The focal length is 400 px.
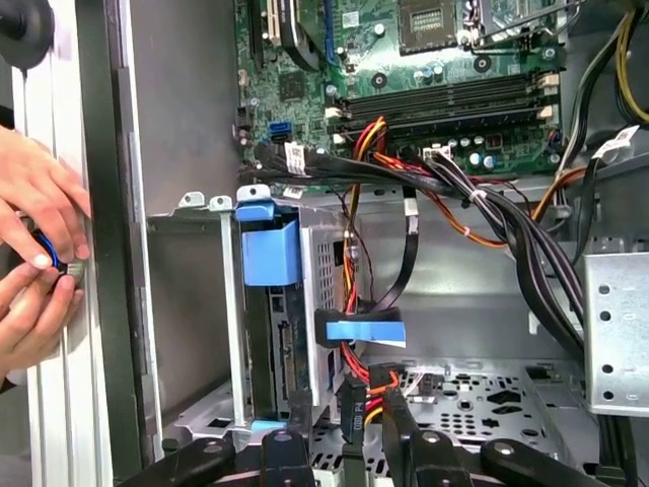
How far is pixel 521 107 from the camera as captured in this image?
0.28 m

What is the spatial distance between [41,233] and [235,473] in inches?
15.12

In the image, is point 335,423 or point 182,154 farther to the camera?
point 182,154

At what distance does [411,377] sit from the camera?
309 millimetres

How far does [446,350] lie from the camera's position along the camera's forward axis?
1.054ft

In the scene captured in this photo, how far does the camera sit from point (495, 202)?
232 mm

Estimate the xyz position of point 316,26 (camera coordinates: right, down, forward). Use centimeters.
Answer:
(-0.4, -15.8, 28.6)

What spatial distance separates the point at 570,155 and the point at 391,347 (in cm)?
19.1

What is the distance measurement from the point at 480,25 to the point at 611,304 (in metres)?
0.22

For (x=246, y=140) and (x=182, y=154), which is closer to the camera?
(x=182, y=154)

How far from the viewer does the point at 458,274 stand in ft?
1.03

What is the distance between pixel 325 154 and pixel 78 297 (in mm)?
330

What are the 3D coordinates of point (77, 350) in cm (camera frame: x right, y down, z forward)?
(-26.5, 11.1, 43.1)

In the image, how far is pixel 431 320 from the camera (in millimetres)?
323

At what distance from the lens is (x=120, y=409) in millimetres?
198

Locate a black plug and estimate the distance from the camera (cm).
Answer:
(358, 400), 15.6 cm

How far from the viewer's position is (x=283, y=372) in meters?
0.20

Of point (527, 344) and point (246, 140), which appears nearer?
point (527, 344)

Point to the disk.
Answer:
(269,253)
